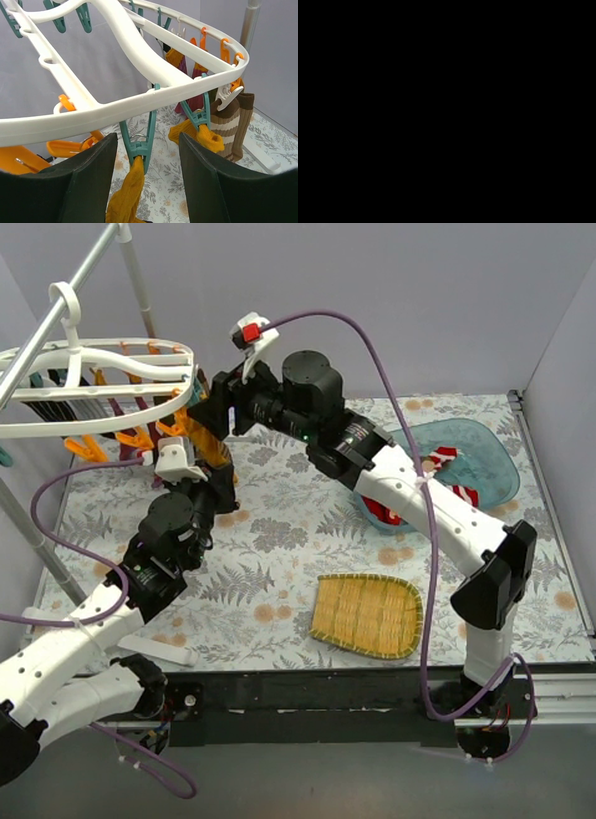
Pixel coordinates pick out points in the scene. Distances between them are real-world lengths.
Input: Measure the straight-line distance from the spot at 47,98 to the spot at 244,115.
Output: 52.3 centimetres
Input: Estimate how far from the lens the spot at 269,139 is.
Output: 53.7 centimetres
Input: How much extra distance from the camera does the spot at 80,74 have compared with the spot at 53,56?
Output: 41.1 centimetres
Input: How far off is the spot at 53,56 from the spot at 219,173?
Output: 13.7 centimetres
